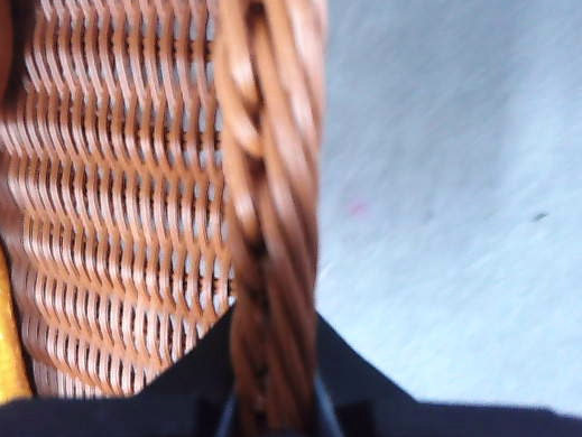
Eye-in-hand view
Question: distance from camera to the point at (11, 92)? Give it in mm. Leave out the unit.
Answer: 200

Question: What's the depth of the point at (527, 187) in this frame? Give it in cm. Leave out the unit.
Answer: 25.7

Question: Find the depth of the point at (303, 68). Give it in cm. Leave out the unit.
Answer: 7.3

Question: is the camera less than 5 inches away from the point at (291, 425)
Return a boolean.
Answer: true

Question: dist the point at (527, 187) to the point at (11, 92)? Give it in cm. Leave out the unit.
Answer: 24.0

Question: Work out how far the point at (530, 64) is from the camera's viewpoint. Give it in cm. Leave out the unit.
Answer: 24.4

